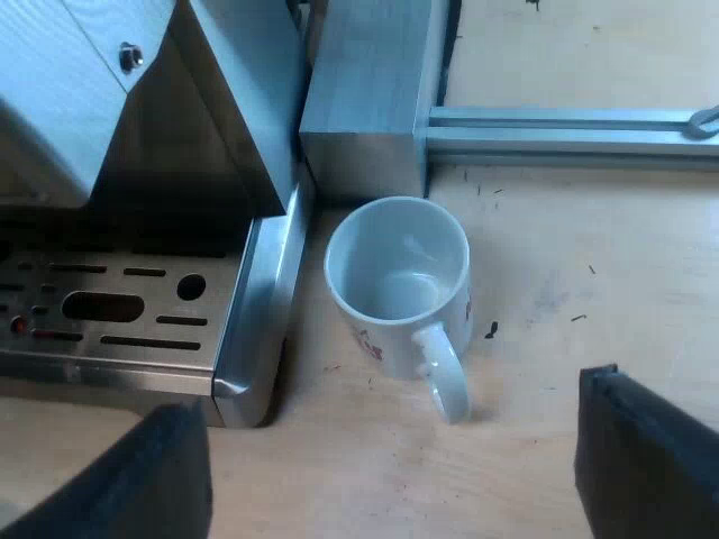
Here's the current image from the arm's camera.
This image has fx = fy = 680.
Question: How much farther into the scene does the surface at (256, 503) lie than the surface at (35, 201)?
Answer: 170 mm

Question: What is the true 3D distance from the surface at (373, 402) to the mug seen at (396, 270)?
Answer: 88 mm

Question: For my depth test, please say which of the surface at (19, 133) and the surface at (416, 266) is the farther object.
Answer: the surface at (416, 266)

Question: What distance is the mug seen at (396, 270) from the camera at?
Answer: 456 mm

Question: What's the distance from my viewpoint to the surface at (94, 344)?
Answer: 426 mm

